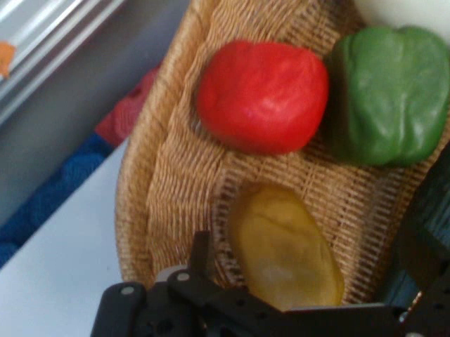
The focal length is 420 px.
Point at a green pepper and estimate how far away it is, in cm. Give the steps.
Pixel: (390, 95)
Endpoints: (383, 165), (388, 26)
Span in the image = √((388 − 383)² + (165 − 26)²) = 139 px
True span ≈ 7.7 cm
Depth = focal length × true span ÷ span in the image = 420 × 7.7 ÷ 139 = 23.3 cm
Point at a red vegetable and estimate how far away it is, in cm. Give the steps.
Pixel: (261, 95)
Endpoints: (199, 84), (323, 110)
Span in the image = √((323 − 199)² + (110 − 84)²) = 127 px
True span ≈ 7.4 cm
Depth = focal length × true span ÷ span in the image = 420 × 7.4 ÷ 127 = 24.5 cm
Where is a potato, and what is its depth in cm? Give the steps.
Pixel: (285, 246)
Endpoints: (240, 267), (322, 234)
Span in the image = √((322 − 240)² + (267 − 234)²) = 88 px
True span ≈ 4.6 cm
Depth = focal length × true span ÷ span in the image = 420 × 4.6 ÷ 88 = 22.0 cm
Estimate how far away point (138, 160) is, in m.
0.230
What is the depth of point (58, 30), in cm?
40.6
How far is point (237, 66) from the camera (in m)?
0.238
